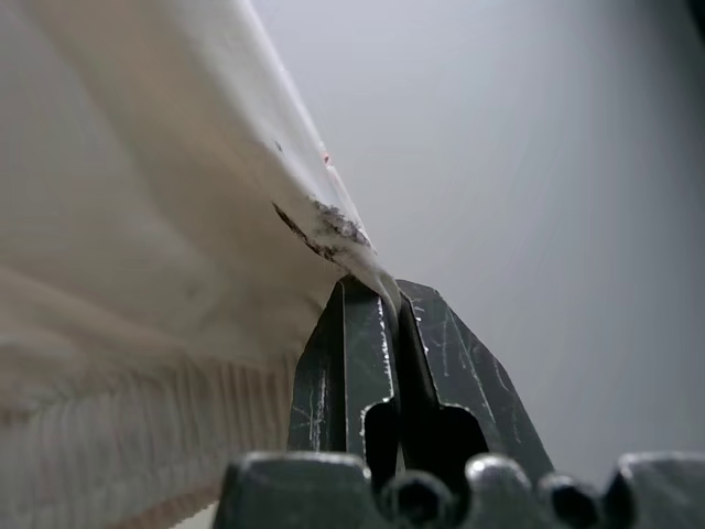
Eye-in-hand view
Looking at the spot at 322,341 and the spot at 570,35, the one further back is the spot at 570,35.
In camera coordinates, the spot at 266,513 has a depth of 44 mm.
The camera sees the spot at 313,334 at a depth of 73 mm.
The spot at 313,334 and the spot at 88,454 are 80 mm apart.
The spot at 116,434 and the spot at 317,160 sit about 90 mm from each other.
